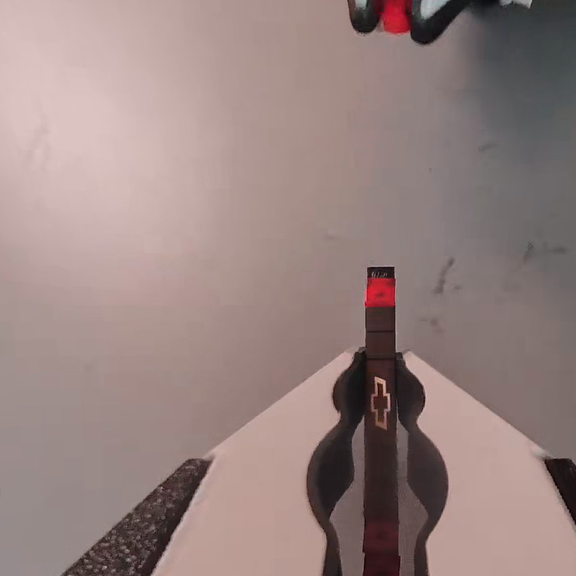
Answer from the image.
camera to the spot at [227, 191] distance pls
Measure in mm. 215 millimetres
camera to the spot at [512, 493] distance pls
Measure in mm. 78 millimetres
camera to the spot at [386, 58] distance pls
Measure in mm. 242 millimetres
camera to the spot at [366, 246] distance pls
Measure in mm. 199 millimetres
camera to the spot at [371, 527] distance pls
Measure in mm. 111 millimetres
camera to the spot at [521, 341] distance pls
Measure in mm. 175 millimetres
